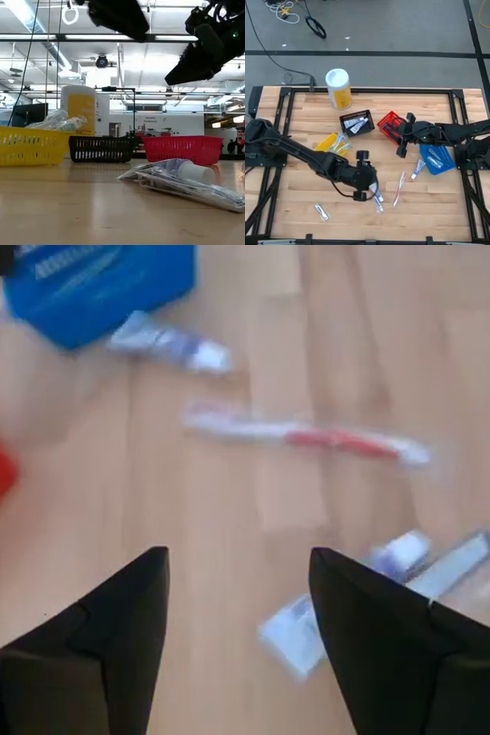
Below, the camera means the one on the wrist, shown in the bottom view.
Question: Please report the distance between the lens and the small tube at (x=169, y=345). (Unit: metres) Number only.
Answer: 0.32

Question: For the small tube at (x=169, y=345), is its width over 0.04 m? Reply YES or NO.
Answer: NO.

